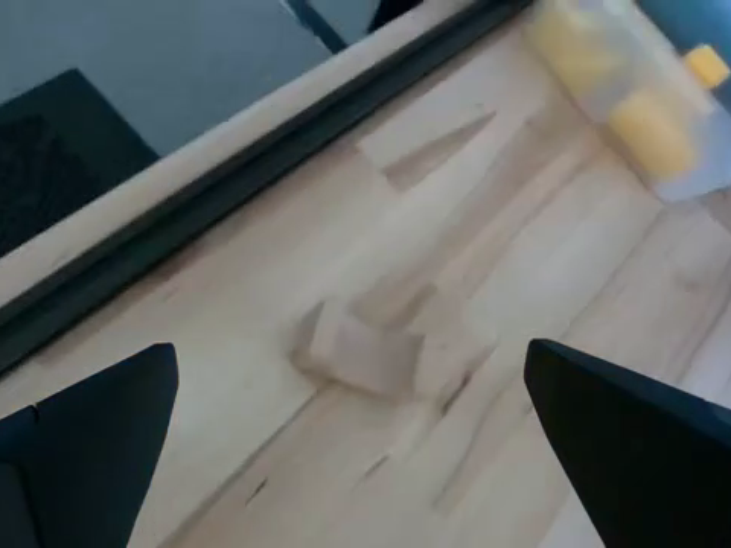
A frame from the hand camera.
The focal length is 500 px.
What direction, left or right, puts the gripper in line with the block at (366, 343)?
Right.
